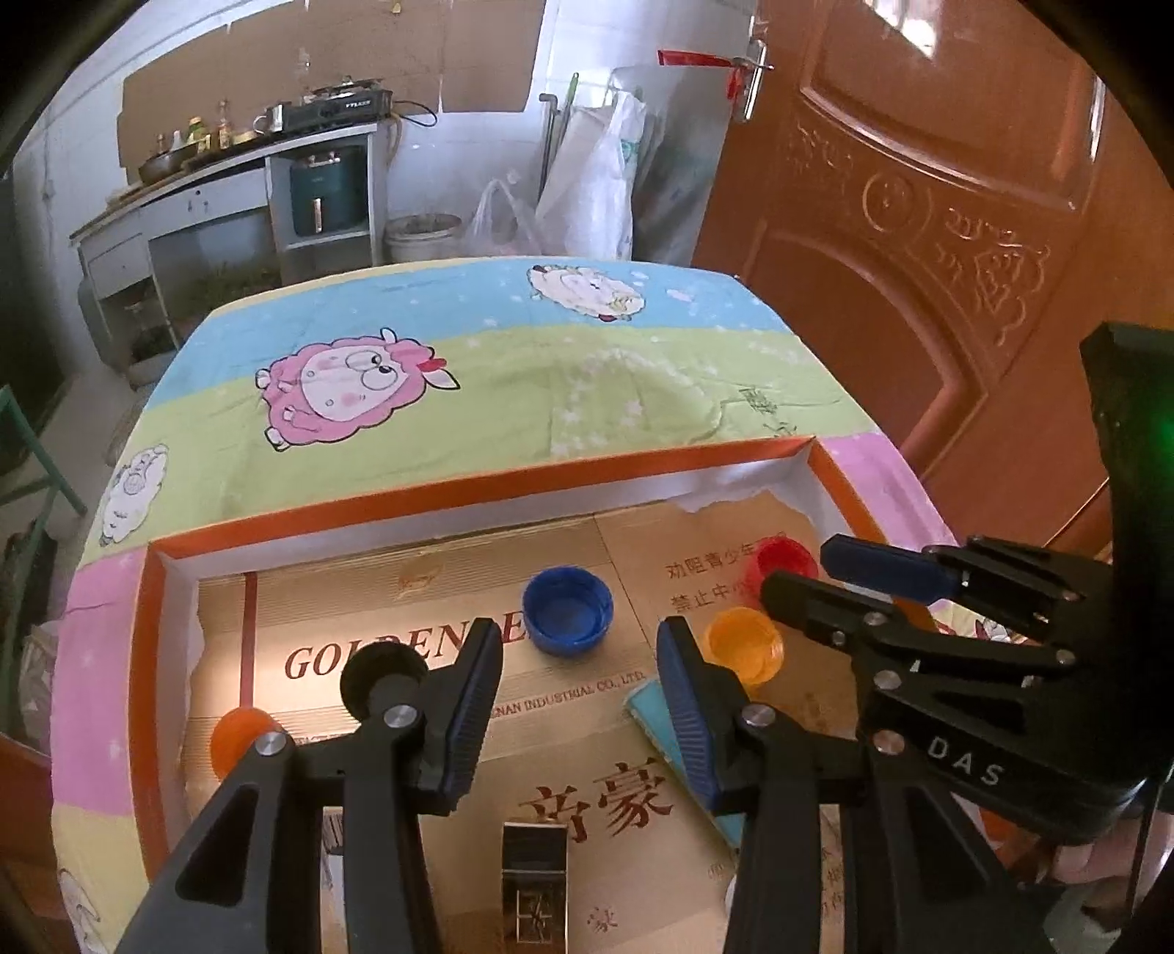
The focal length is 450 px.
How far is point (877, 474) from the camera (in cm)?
25.0
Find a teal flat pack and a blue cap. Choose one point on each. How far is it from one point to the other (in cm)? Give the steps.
Teal flat pack: at (653, 724), depth ≈ 12.5 cm
Blue cap: at (568, 610), depth ≈ 15.6 cm
Gap across the image ≈ 4.0 cm
Depth gap = 15.6 − 12.5 = 3.1 cm
Straight-line distance = √(gap across the image² + depth gap²) = √(4.0² + 3.1²) = 5.1 cm
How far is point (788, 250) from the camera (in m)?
0.592
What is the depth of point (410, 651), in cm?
13.0
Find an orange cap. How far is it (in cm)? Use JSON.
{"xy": [741, 643], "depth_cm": 15.1}
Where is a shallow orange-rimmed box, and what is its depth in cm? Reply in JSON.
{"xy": [470, 491], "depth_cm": 15.6}
